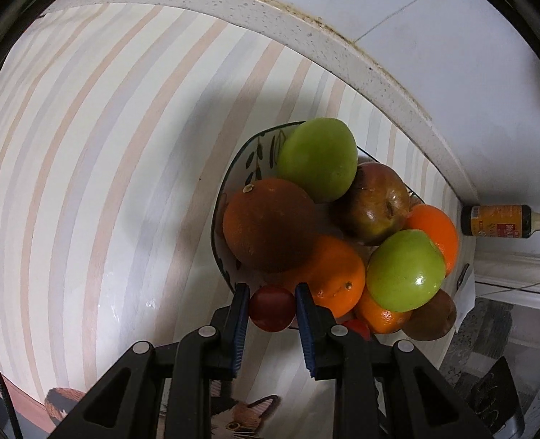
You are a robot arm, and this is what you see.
speckled white ledge (x, y) - 357,54
striped tablecloth (x, y) - 88,166
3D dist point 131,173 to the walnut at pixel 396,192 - Not visible.
